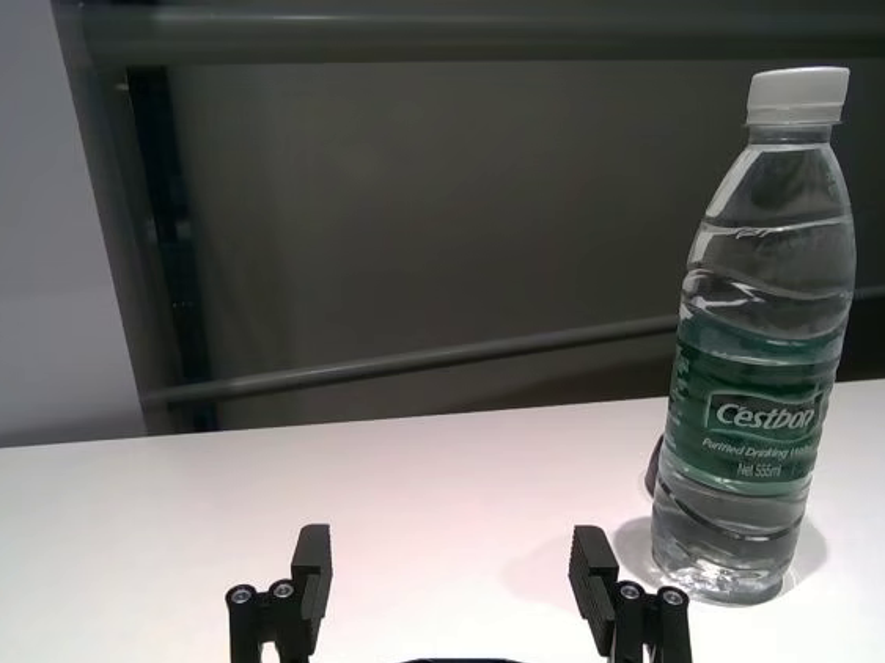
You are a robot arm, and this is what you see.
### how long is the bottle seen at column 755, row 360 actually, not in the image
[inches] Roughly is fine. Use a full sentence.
Based on the photo, the length of the bottle seen at column 755, row 360 is estimated at 9 inches.

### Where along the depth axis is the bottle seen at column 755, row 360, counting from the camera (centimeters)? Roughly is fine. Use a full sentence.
From the lens, the bottle seen at column 755, row 360 is about 24 centimeters away.

